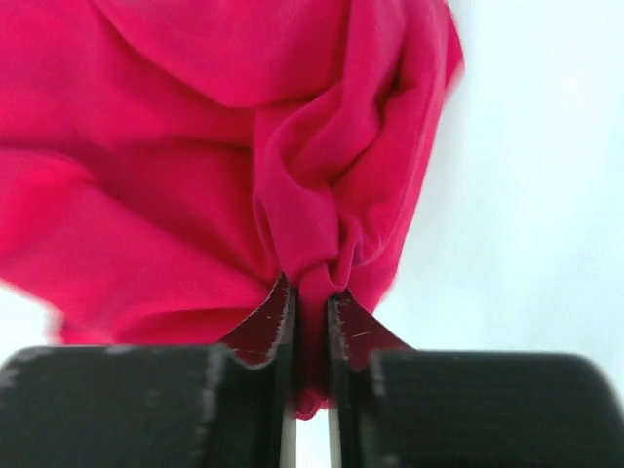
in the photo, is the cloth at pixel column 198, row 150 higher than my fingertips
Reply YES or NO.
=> YES
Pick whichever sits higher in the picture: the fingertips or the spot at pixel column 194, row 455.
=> the fingertips
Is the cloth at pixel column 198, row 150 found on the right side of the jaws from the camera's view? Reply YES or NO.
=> NO
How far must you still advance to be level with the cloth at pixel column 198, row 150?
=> approximately 2.3 in
